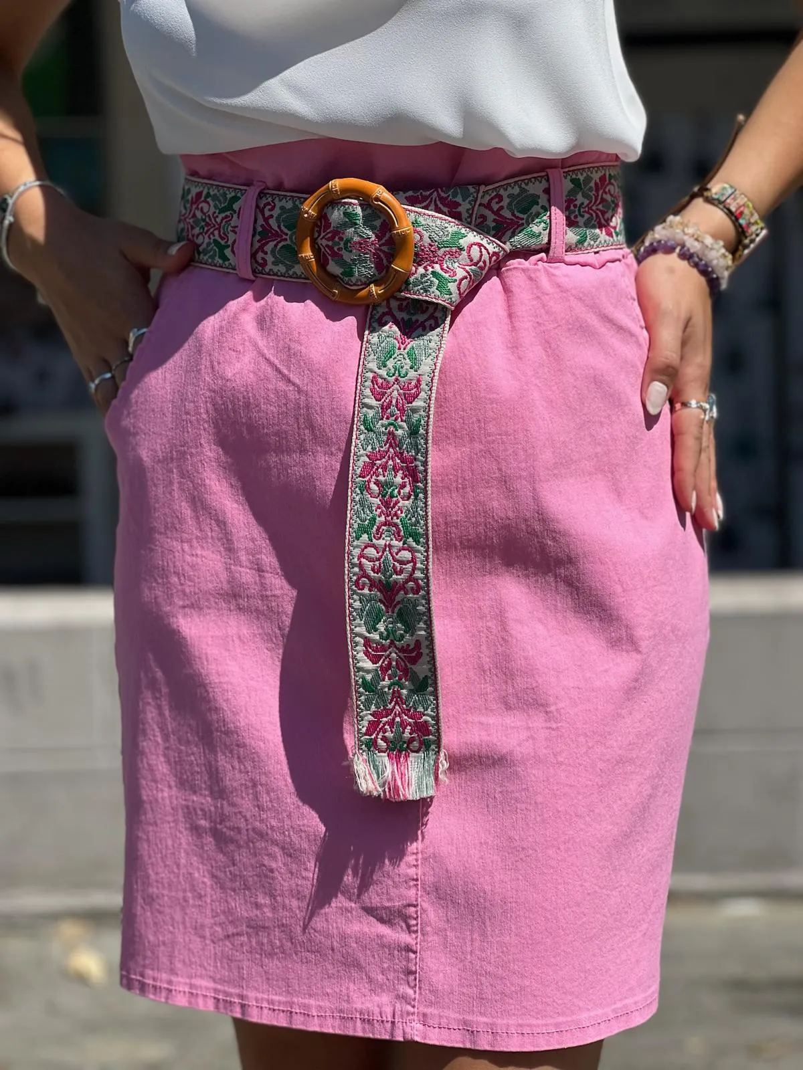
Checking: how far is the belt loop located at (246, 230) from my camera right now?
1.42 meters.

Checking: how far is the purple beaded bracelet located at (683, 256) from my camera right now?
1.50 meters.

Checking: how far is the round buckle located at (396, 229) from my camera right now?
1.37 meters.

Checking: how far is the surface at (626, 508) from my camera right now?
1.40 meters.

Checking: how far is the surface at (490, 57) from my camera right now?
1.37 meters.

Checking: how far is the surface at (450, 134) from my camera right now?
1.37 meters.

Compute the depth of the surface at (247, 120) in camera coordinates.
1.41 meters.

